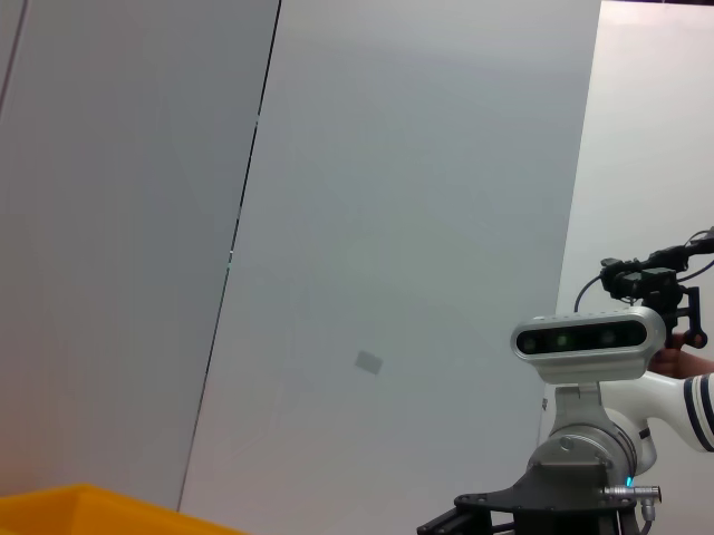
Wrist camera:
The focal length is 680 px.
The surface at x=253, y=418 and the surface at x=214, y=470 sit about 7.7 cm from each other.
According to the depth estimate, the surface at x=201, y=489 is 80.6 cm from the camera.
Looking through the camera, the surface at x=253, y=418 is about 80.4 cm away.
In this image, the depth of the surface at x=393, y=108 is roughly 82.1 cm.
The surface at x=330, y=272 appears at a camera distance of 81.0 cm.
